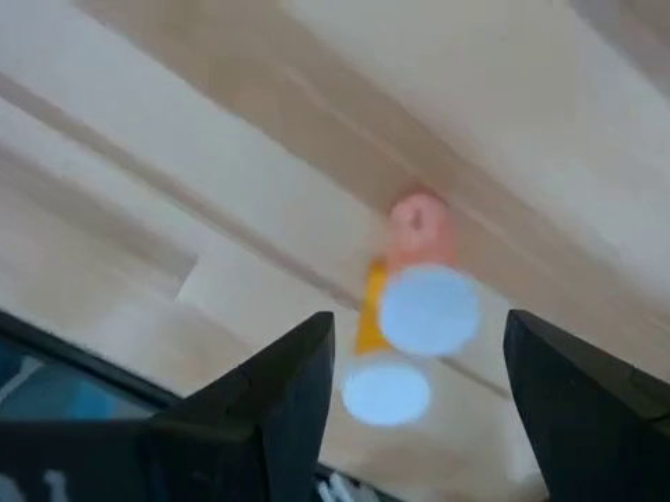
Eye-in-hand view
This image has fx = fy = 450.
Operator: Distance of the surface at 437,43 relative to the surface at 490,57?
Robot: 1.9 cm
Operator: Distance of the surface at 325,366 relative to the surface at 124,272?
A: 15.7 cm B: 28.0 cm
Robot: A
Operator: Distance of the surface at 616,176 relative to the surface at 225,388?
A: 28.5 cm B: 49.9 cm C: 9.3 cm D: 16.3 cm
Robot: D
Operator: Which one is deeper in the image, the surface at 325,366 or the surface at 616,176?
A: the surface at 325,366 B: the surface at 616,176
Robot: B
Operator: The surface at 437,43 vs the surface at 553,318: is the first one farther from the camera?
A: Yes B: No
Robot: B
Operator: I'd like the distance from the camera to the surface at 124,272.
A: 22.2 cm B: 4.7 cm C: 10.2 cm D: 48.1 cm
Robot: A
Operator: Nearer to camera: the surface at 225,388, or the surface at 490,57?
A: the surface at 490,57 B: the surface at 225,388
Robot: B
